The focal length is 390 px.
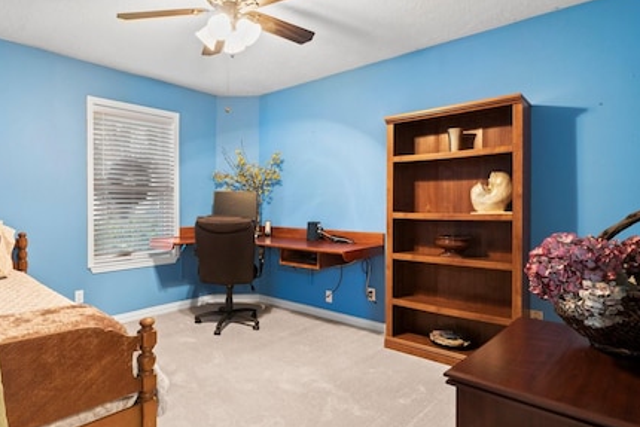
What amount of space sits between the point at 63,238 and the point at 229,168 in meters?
1.93

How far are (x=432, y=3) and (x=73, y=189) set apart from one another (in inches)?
123

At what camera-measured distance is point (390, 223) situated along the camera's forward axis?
3.22m

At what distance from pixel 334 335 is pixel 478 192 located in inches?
64.4

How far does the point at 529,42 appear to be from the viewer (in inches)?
117

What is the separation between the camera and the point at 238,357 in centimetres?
282

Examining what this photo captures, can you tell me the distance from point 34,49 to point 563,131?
3.99 meters

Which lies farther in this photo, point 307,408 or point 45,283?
point 45,283

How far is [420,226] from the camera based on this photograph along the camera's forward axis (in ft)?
11.2

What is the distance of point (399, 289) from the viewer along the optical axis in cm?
331

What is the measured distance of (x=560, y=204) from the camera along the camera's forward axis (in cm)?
289

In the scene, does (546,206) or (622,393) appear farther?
(546,206)

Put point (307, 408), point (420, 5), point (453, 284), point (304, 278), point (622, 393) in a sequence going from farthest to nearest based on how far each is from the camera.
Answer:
point (304, 278), point (453, 284), point (420, 5), point (307, 408), point (622, 393)

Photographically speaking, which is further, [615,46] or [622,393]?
[615,46]

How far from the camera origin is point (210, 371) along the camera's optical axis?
2.56 metres

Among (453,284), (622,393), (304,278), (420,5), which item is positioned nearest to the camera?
(622,393)

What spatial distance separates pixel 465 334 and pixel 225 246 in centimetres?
201

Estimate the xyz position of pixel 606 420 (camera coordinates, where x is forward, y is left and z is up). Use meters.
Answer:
(0.75, -0.47, -0.35)

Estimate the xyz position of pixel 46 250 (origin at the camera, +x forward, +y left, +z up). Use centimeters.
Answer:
(297, 230, -31)

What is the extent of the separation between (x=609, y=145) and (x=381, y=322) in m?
2.08

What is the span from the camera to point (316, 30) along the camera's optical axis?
115 inches

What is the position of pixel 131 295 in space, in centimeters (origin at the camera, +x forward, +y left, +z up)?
(357, 184, -80)

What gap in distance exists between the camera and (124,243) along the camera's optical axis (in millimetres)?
3553
